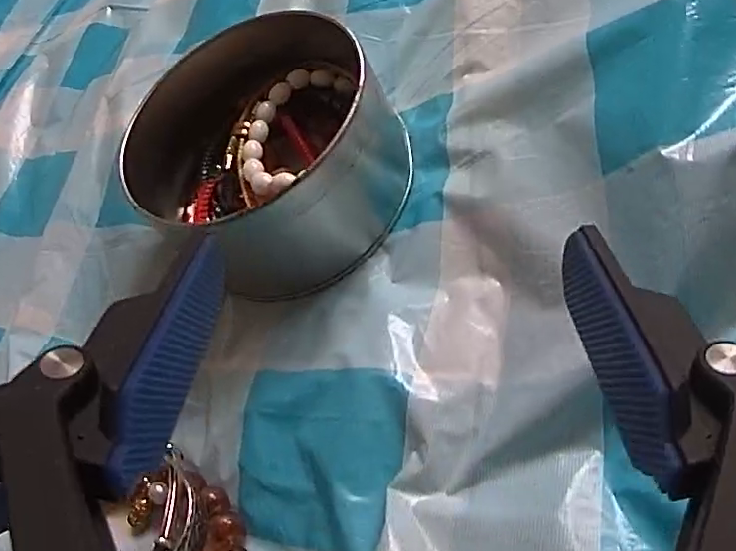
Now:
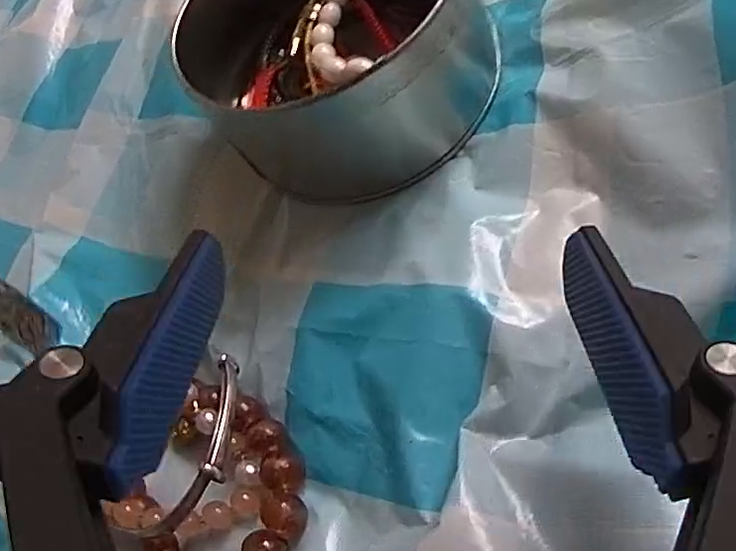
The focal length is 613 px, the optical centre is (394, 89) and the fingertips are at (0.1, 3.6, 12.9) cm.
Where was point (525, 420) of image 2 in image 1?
[443, 479]
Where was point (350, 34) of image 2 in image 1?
[277, 147]
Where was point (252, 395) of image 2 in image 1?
[203, 473]
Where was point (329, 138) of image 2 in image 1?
[263, 242]
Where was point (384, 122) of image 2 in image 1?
[310, 226]
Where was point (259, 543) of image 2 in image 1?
out of view
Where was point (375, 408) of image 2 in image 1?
[315, 475]
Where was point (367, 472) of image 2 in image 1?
[312, 530]
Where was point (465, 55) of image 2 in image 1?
[377, 163]
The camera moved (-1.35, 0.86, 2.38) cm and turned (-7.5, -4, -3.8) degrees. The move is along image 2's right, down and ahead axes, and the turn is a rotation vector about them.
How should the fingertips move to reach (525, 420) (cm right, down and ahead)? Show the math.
Match in image 1: (443, 479)
Lens distortion: too large to triangulate
Depth by eye ≈ 11.8 cm
Right of the camera ≈ 2.9 cm
Down from the camera ≈ 7.3 cm
Offset = (right, down, depth) - fingertips = (2.9, 7.3, 11.8) - (0.1, 3.6, 12.9) = (2.8, 3.7, -1.1) cm
Is that point where the fingertips would close? no
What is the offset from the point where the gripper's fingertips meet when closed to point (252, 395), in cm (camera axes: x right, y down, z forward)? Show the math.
Match in image 1: (203, 473)
Lens distortion: too large to triangulate
Depth by eye ≈ 15.1 cm
Right of the camera ≈ -3.9 cm
Down from the camera ≈ 8.5 cm
Offset = (right, down, depth) - fingertips = (-3.9, 8.5, 15.1) - (0.1, 3.6, 12.9) = (-4.0, 4.9, 2.2) cm
Is that point where the fingertips would close? no
